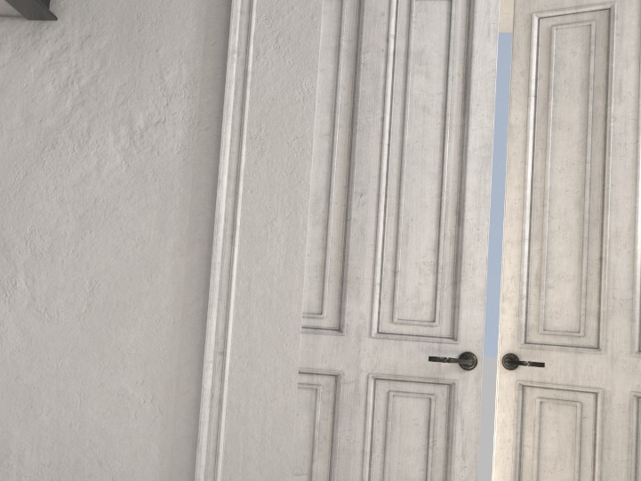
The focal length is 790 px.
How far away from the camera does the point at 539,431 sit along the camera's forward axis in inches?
145

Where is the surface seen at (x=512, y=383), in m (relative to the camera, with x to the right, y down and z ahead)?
(0.90, 0.67, 3.74)

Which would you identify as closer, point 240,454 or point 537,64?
point 240,454

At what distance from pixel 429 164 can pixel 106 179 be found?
1.48 meters

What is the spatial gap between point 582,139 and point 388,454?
1.71m

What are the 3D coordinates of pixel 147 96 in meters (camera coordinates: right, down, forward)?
(-0.81, -0.67, 3.64)

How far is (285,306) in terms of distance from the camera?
347 cm

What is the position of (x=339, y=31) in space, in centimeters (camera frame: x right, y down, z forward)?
(8, -96, 364)

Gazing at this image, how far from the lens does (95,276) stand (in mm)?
3559

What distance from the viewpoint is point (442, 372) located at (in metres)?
3.41

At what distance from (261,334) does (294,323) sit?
6.1 inches

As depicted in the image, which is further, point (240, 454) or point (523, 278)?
point (523, 278)

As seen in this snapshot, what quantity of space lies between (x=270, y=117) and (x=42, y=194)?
113 centimetres

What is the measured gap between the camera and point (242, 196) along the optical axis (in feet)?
11.6

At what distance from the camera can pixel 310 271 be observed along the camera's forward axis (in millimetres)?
3522

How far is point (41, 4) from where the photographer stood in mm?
3527

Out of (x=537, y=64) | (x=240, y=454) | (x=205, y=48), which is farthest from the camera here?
(x=537, y=64)

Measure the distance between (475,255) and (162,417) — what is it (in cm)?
155

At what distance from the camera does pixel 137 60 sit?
3.66 metres

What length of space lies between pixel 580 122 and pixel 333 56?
120cm

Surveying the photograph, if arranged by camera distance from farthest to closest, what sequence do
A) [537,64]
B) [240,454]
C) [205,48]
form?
1. [537,64]
2. [205,48]
3. [240,454]

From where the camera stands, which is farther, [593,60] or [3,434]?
[593,60]

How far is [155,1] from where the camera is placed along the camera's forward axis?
12.1 feet
